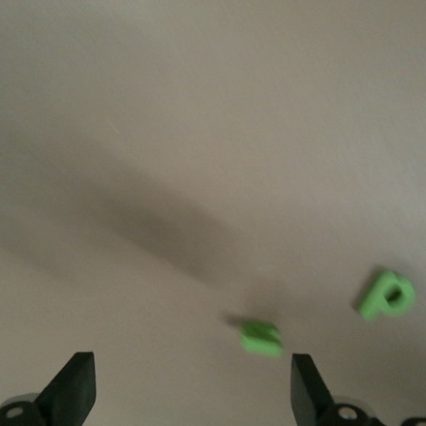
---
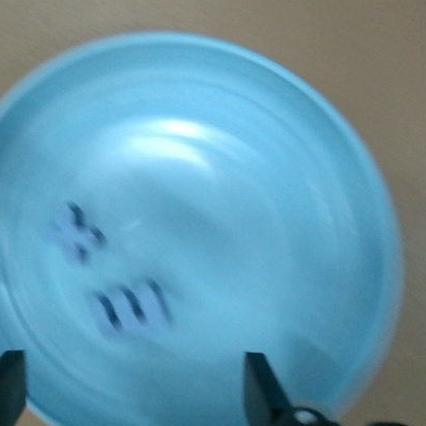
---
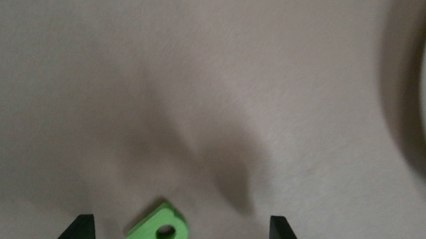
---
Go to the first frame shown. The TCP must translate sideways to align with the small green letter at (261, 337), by four centimetres to the right.
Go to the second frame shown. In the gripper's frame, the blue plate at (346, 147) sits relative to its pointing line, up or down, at nine centimetres up.
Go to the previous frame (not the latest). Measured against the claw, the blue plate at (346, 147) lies right.
